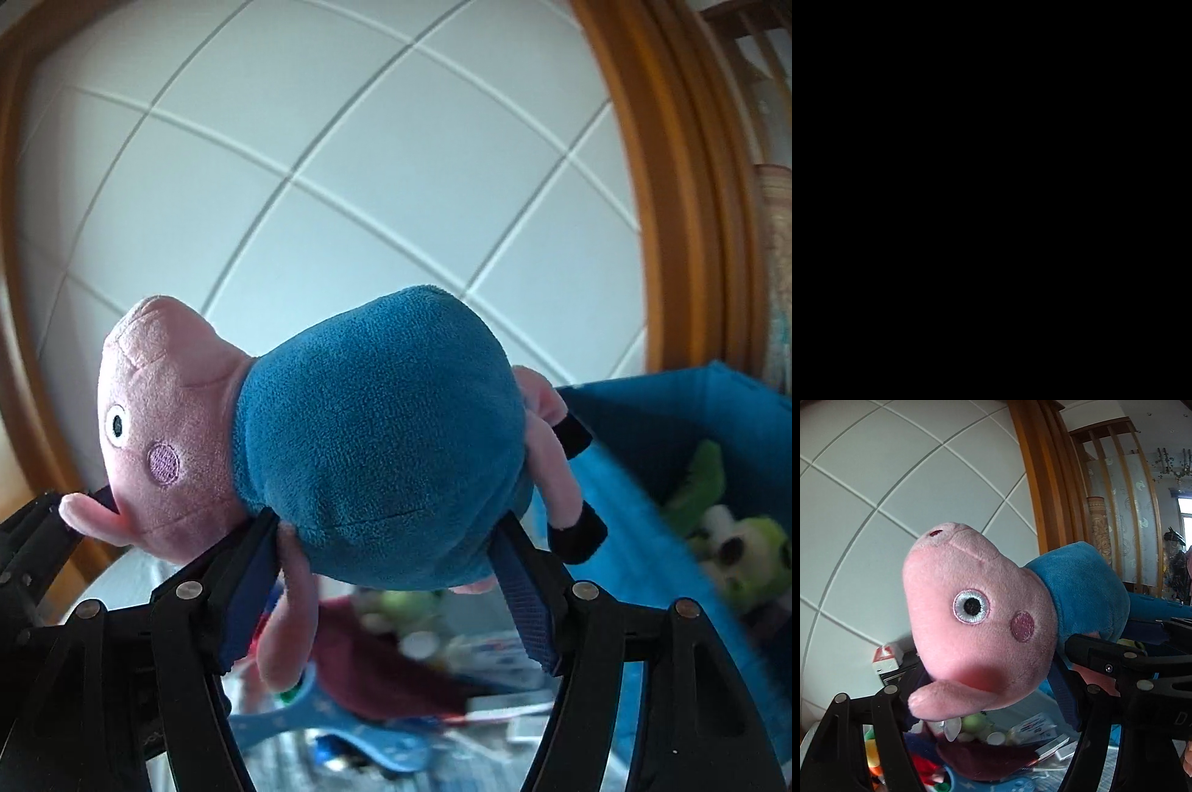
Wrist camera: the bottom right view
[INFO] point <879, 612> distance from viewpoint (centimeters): 55
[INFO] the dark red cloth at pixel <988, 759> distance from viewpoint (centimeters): 27
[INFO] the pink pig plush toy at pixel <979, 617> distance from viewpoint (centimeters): 9
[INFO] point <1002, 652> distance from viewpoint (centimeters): 9
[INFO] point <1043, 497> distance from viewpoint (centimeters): 83
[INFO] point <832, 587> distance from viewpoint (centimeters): 43
